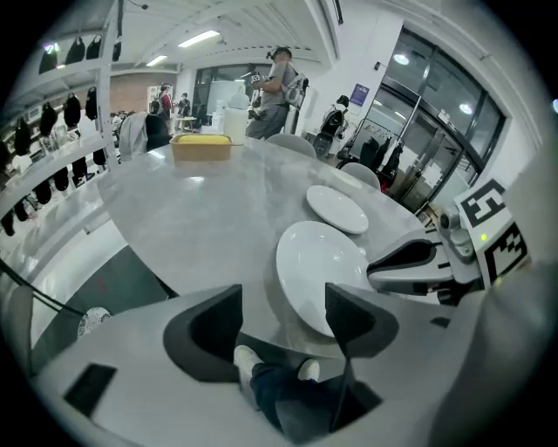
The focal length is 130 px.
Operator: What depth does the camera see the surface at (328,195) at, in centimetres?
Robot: 30.8 cm.
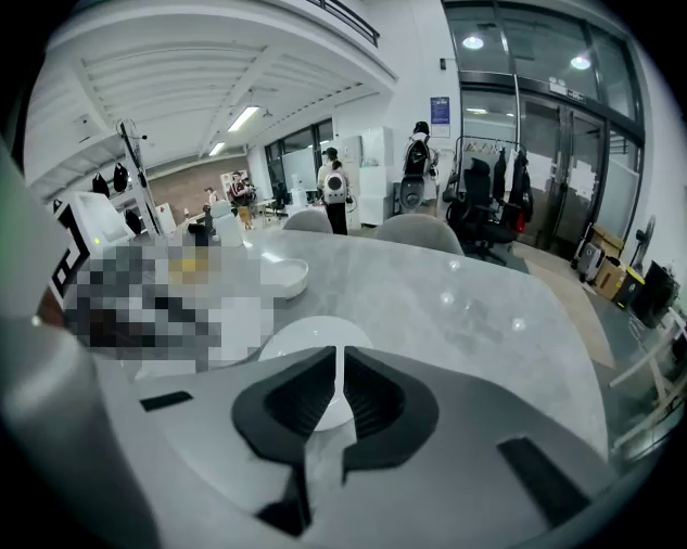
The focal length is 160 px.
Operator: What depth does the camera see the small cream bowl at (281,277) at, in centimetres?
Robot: 31.4 cm.
